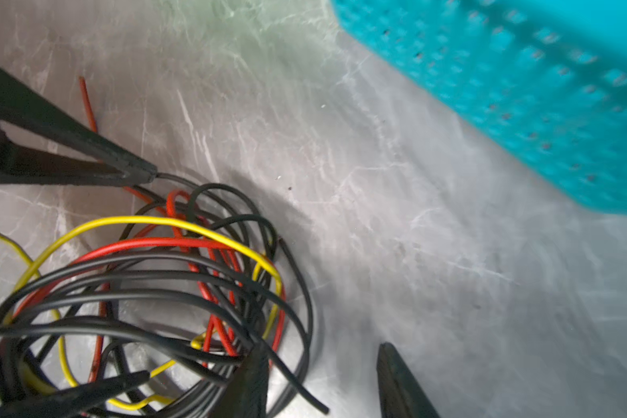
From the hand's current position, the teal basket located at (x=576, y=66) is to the right.
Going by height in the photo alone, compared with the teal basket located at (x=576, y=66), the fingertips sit lower.
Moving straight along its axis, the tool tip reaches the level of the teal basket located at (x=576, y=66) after 1.1in.
